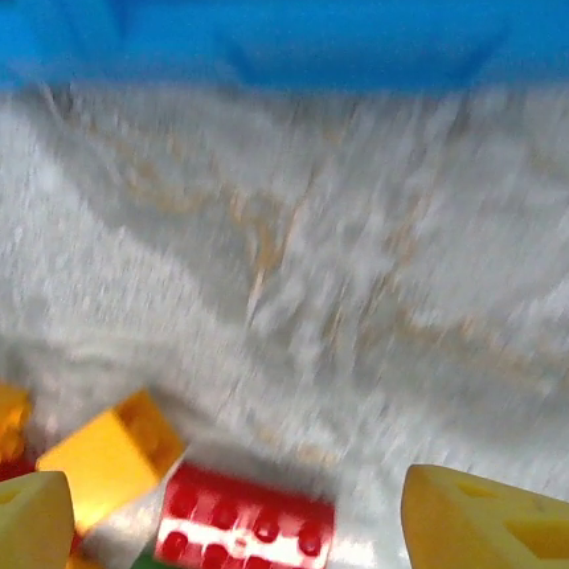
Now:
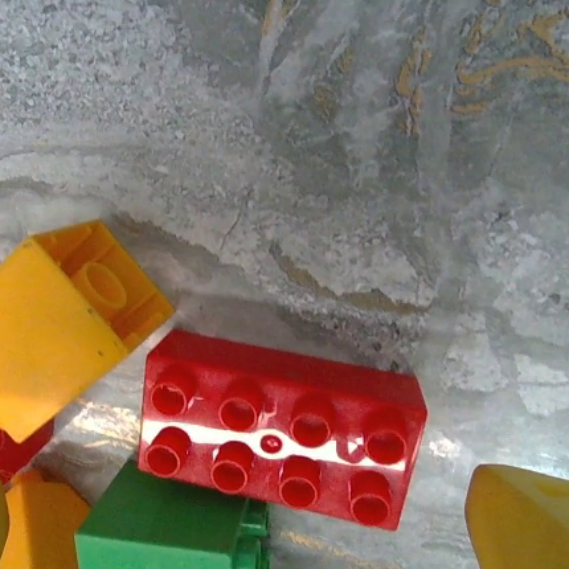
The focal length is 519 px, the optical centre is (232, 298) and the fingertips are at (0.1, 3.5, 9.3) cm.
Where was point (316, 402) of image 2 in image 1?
[269, 516]
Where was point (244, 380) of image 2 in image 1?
[226, 499]
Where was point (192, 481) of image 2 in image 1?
[188, 567]
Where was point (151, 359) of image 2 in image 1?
[169, 482]
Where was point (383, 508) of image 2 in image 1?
out of view
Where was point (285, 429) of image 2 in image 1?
[249, 533]
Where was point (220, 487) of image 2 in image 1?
out of view
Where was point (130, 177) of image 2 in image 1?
[165, 364]
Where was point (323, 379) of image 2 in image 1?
[274, 503]
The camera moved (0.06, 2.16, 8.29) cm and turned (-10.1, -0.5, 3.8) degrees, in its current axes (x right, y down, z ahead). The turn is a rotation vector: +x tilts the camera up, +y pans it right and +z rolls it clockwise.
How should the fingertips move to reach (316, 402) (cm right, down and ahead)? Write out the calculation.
In image 1: (269, 516)
Lens distortion: small
With the camera's turn undone = (269, 516) rotated by (10.1, 0.5, -3.8) degrees = (282, 412)
Disparity in x = 282 − 316 = -34 px
Pixels from centre = 282 − 232 = 50 px
Depth = (focal length × move right − pixels from centre × move ahead) / disparity = (519 × 0.06 − 50 × 8.29) / (-34) = (31.14 − 414.5) / (-34) = -383.36 / (-34) = 11.3 cm
Right of the camera = (x − centre x) × depth / focal length = (316 − 232) × 11.3 / 519 = 1.8 cm
Down from the camera = (y − centre y) × depth / focal length = (402 − 298) × 11.3 / 519 = 2.3 cm
Offset = (right, down, depth) − fingertips = (1.8, 2.3, 11.3) − (0.1, 3.5, 9.3) = (1.7, -1.2, 2.0) cm
Between the fingers? no
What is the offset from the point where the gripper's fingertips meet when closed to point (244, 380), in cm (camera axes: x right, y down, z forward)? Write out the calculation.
In image 1: (226, 499)
Lens distortion: small, but there's too little parallax to triangulate reliably
Depth by eye ≈ 11.7 cm
Right of the camera = (x − centre x) × depth / focal length = (244 − 232) × 11.7 / 519 = 0.3 cm
Down from the camera = (y − centre y) × depth / focal length = (380 − 298) × 11.7 / 519 = 1.8 cm
Offset = (right, down, depth) − fingertips = (0.3, 1.8, 11.7) − (0.1, 3.5, 9.3) = (0.2, -1.7, 2.4) cm
Between the fingers? no
